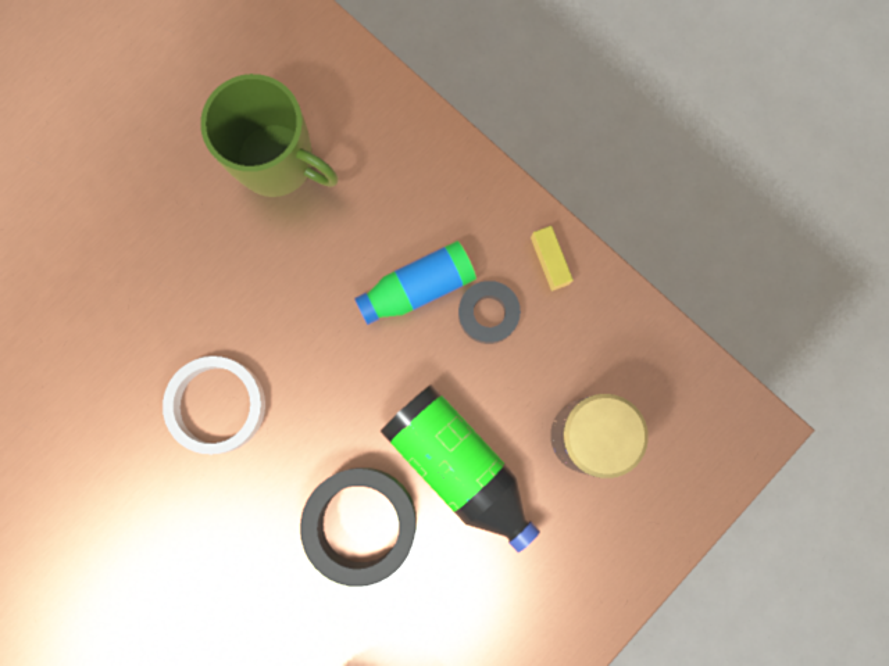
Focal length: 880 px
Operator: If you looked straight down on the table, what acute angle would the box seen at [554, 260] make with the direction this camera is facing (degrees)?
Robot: 20
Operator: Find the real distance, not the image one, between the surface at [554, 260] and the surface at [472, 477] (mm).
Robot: 231
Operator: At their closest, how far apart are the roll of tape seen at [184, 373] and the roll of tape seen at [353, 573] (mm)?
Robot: 84
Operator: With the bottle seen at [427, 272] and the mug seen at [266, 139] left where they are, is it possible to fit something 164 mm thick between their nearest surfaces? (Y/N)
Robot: N.
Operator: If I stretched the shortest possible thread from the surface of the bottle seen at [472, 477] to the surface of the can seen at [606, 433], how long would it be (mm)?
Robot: 46
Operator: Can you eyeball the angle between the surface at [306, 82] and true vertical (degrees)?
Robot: 90
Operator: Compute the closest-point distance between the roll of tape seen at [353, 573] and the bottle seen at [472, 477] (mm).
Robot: 20
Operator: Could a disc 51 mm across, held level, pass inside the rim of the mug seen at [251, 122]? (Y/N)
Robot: Y.
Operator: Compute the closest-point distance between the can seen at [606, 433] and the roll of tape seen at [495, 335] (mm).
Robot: 89
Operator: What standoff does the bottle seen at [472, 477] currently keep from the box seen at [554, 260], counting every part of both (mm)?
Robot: 155
